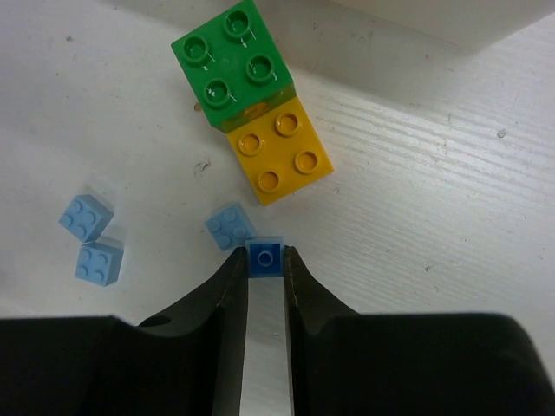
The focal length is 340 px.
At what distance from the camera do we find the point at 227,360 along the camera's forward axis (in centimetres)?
7.7

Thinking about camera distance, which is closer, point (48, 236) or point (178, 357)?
point (178, 357)

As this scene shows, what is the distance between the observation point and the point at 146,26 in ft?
0.50

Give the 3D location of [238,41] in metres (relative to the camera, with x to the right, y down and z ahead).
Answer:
(-0.013, -0.054, 0.109)

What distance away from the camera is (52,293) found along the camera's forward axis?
0.557 feet

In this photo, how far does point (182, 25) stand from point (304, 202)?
9.6cm

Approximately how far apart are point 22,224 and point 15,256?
17 mm

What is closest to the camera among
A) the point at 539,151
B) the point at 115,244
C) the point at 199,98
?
the point at 199,98

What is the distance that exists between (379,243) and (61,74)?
16.6 cm

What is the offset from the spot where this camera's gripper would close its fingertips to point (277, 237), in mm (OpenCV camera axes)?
(4, -7, 1)

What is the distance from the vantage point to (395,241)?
149mm

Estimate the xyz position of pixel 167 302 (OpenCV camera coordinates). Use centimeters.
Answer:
(-5.3, 4.4, 16.3)

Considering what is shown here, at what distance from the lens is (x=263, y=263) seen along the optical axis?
0.14 meters

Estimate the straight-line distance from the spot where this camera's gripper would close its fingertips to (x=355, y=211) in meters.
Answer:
0.04

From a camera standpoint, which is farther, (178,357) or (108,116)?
(108,116)

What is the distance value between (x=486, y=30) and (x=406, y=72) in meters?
0.03

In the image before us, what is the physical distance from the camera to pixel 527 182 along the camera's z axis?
141 mm

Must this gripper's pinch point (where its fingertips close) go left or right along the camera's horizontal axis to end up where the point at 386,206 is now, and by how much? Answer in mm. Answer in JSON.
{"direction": "right", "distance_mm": 52}

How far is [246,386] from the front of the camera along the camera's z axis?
0.16 m

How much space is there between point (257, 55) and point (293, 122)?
30 millimetres

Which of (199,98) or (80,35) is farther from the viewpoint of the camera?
(80,35)

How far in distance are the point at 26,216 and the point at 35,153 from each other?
1.23 inches

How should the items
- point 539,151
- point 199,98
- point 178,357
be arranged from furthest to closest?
point 539,151 > point 199,98 > point 178,357

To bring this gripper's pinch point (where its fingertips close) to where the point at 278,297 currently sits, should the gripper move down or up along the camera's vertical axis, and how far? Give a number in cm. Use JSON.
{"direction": "down", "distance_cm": 2.1}

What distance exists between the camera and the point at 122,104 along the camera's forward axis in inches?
6.19

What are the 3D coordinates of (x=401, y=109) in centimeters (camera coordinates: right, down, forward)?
(5.1, -4.3, 14.4)

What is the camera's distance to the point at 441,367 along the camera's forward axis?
31 millimetres
